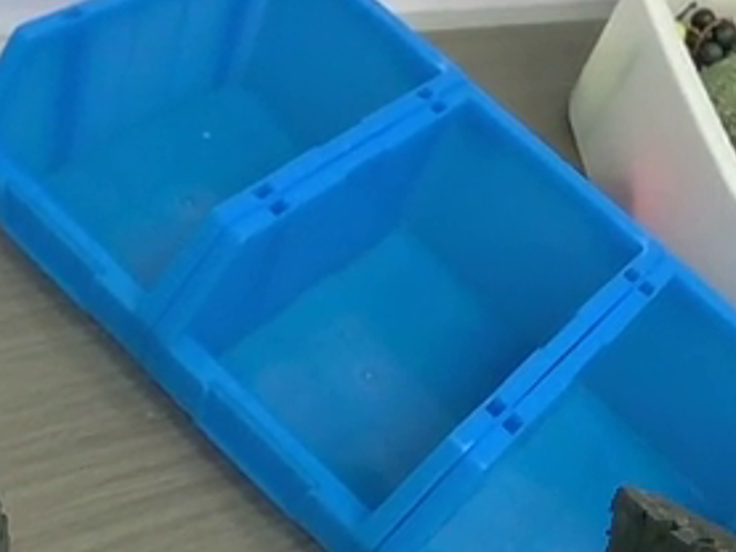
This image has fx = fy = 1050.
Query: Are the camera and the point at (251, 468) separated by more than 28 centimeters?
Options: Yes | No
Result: Yes
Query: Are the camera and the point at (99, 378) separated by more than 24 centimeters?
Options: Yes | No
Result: Yes
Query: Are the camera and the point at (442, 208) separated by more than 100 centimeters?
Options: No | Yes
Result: No
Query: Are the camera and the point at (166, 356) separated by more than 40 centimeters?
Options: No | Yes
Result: Yes
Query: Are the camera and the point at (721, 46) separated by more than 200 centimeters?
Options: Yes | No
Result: No
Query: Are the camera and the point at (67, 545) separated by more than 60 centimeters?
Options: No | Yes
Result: No
